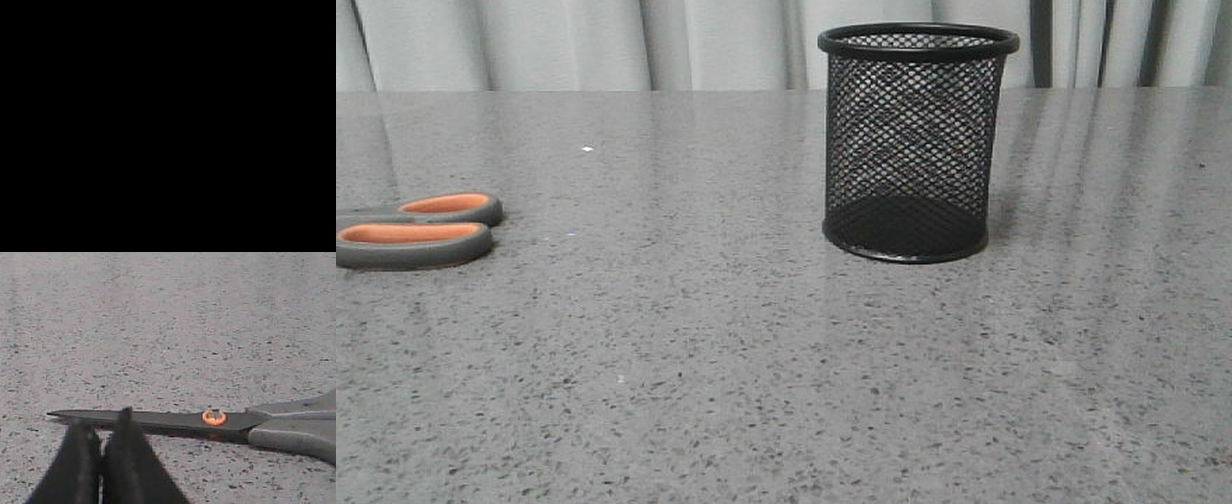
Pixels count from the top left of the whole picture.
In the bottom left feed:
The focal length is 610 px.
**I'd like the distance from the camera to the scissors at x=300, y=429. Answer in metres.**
0.283 m

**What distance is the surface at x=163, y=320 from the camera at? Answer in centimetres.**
41.3 cm

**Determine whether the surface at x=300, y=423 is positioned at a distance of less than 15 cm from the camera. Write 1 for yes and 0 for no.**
0

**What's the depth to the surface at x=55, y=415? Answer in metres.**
0.306 m

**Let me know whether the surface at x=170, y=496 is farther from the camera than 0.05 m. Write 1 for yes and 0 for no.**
1

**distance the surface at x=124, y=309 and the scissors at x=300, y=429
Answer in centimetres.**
18.6 cm

